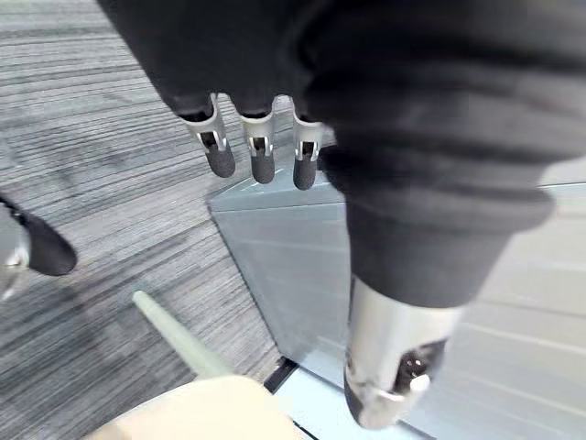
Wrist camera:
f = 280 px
Operator: distance camera the spot at (x=141, y=149)
[A] 275 mm
[B] 585 mm
Robot: B
Operator: distance camera the spot at (x=213, y=273)
[A] 370 mm
[B] 677 mm
[C] 202 mm
[D] 110 mm
Robot: B
Operator: distance camera the spot at (x=337, y=348)
[A] 157 mm
[B] 302 mm
[C] 580 mm
[D] 1115 mm
Robot: C
Operator: distance camera the spot at (x=54, y=376)
[A] 489 mm
[B] 240 mm
Robot: A
Operator: distance camera the spot at (x=268, y=305)
[A] 701 mm
[B] 489 mm
Robot: A
Operator: distance camera the spot at (x=417, y=367)
[A] 204 mm
[B] 95 mm
Robot: B
Operator: How far from the camera would you say the spot at (x=360, y=254) is?
[A] 51 mm
[B] 76 mm
Robot: B
Operator: Please estimate how far the spot at (x=213, y=273) lies from the spot at (x=360, y=254).
[A] 251 mm
[B] 651 mm
[C] 404 mm
Robot: B
